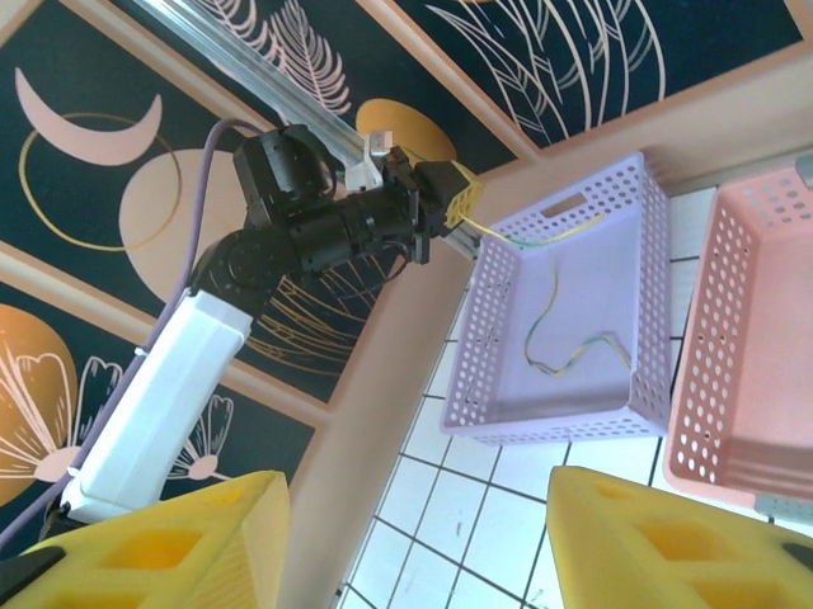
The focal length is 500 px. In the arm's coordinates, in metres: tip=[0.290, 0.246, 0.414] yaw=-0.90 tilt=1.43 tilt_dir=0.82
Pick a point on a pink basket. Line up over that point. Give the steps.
Pink basket: pixel (741, 428)
Where the gripper would land: below the picture
Gap right in the picture ~ -0.002 m
Gap up in the picture ~ 0.219 m
Picture right, in the arm's axes = (cos(yaw), sin(yaw)) = (cos(-0.90), sin(-0.90)) = (0.622, -0.783)
Picture up, in the arm's axes = (-sin(yaw), cos(yaw)) = (0.783, 0.622)
Move = gap right * picture right + gap up * picture up = -0.002 * (0.622, -0.783) + 0.219 * (0.783, 0.622) = (0.170, 0.138) m
Goal = tip + move = (0.290, 0.246) + (0.170, 0.138) = (0.460, 0.384) m
Distance to move = sqrt(0.170**2 + 0.138**2) = 0.219 m
Lined up before the move (within 0.02 m)? 0.219 >= 0.02, so no
